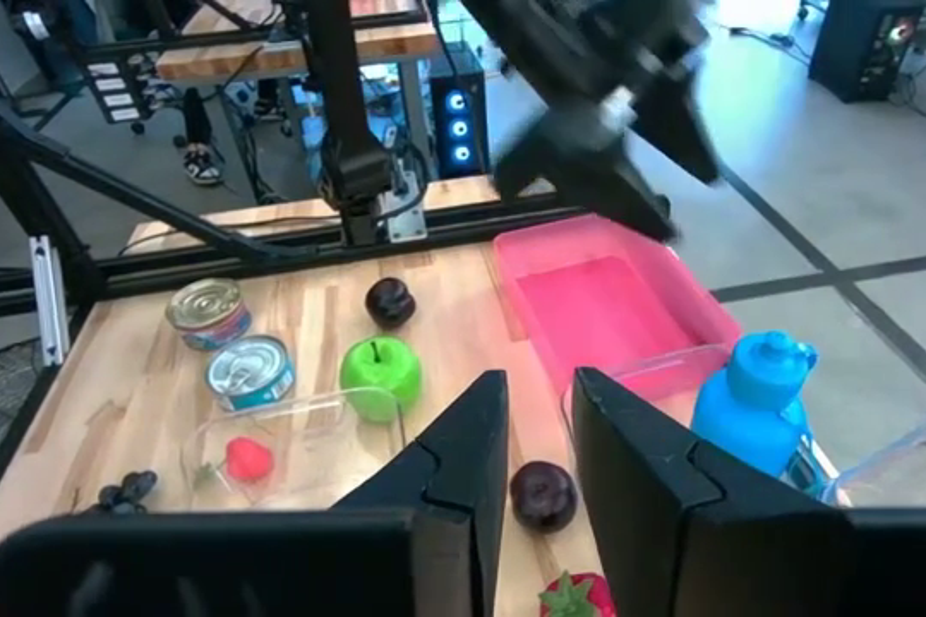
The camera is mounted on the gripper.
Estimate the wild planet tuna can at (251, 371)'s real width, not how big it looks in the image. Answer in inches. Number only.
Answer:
3.1
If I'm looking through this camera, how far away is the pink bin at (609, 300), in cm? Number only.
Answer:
68.4
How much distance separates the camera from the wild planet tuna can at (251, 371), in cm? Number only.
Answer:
57.4
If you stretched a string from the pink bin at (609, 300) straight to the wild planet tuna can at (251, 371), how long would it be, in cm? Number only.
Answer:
41.2
